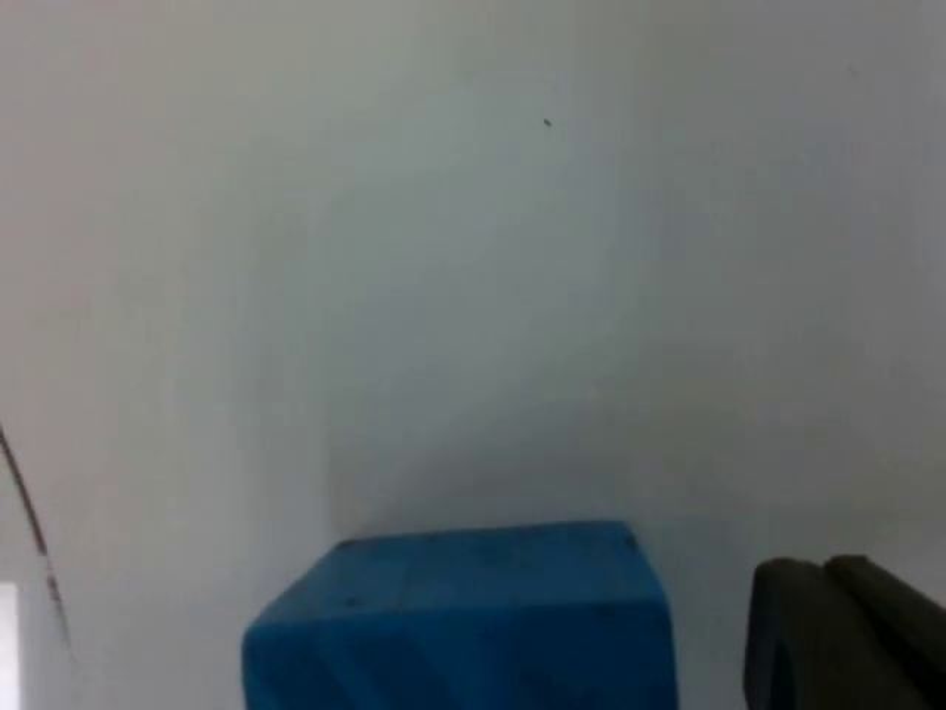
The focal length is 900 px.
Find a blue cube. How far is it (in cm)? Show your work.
Pixel: (537, 617)
Edge pixels: (260, 616), (670, 616)
Size in the image = 670 - 260 = 410 px
Actual size ≈ 4.9 cm
Distance = focal length × actual size / size in the image = 900 × 4.9 / 410 = 10.8 cm
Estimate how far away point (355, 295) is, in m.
0.157
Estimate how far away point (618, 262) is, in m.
0.153
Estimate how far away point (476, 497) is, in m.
0.155
